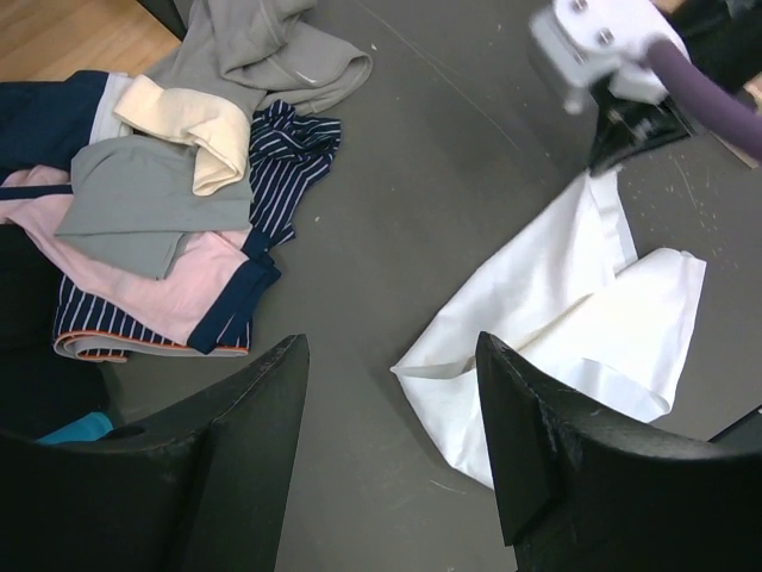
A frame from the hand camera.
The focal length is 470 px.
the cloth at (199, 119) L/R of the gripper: Left
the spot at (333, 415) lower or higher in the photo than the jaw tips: Lower
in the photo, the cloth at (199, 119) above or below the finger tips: Above
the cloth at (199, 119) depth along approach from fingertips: 0.205 m
